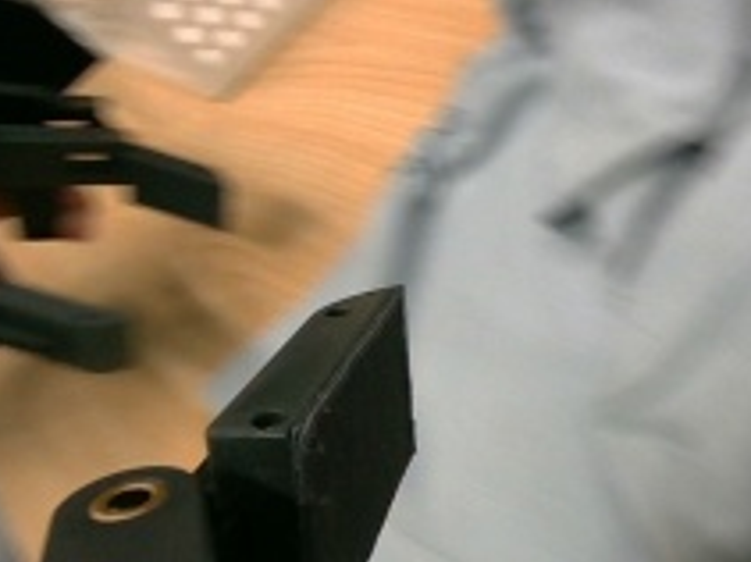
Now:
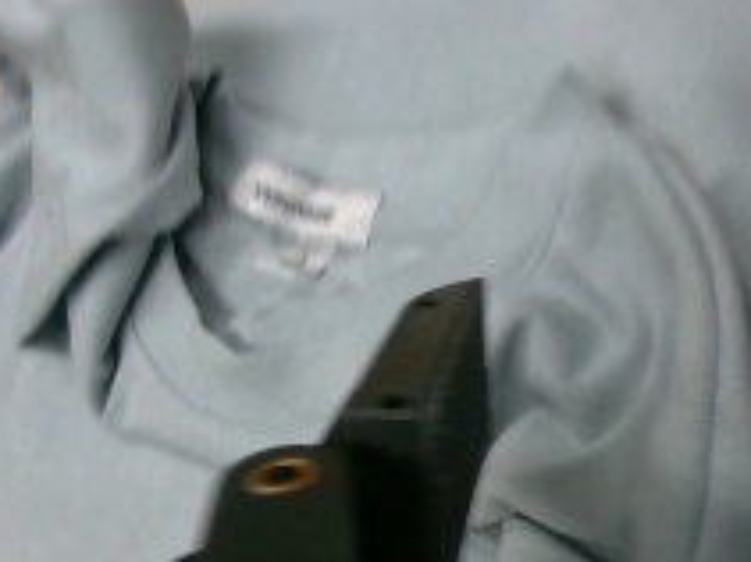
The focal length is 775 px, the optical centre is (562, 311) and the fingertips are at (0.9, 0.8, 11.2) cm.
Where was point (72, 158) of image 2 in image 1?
[639, 76]
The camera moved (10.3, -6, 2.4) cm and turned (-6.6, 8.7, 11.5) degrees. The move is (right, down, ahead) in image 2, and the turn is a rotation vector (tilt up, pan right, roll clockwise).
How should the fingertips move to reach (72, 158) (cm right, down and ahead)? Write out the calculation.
In image 1: (639, 76)
Lens distortion: small
Corrected for the turn = (639, 76) rotated by (6.6, -8.7, -11.5) degrees = (463, -25)
Parallax in x = 463 − 72 = 391 px
Pixels from centre = 463 − 562 = -99 px
Depth = (focal length × move right − pixels from centre × move ahead) / parallax = (775 × 10.3 − (-99) × 2.4) / 391 = (7982.5 − (-237.6)) / 391 = 8220.1 / 391 = 21.0 cm
Right of the camera = (x − centre x) × depth / focal length = (72 − 562) × 21.0 / 775 = -13.3 cm
Down from the camera = (y − centre y) × depth / focal length = (158 − 311) × 21.0 / 775 = -4.1 cm
From the fingertips = (right, down, depth) − fingertips = (-13.3, -4.1, 21.0) − (0.9, 0.8, 11.2) = (-14.2, -4.9, 9.8) cm
Between the fingers? no
